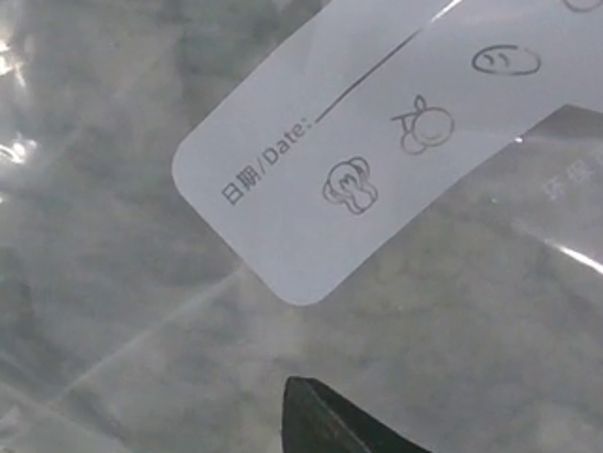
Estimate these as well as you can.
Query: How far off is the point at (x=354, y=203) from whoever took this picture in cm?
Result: I'd say 16.3 centimeters.
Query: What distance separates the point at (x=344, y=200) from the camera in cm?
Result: The camera is 16.2 centimeters from the point at (x=344, y=200).
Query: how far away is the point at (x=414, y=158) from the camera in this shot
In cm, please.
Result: Approximately 16.3 centimeters.
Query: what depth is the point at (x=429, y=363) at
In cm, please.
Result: Close to 17.7 centimeters.
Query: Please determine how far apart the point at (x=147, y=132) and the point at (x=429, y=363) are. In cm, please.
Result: It comes to 7.6 centimeters.
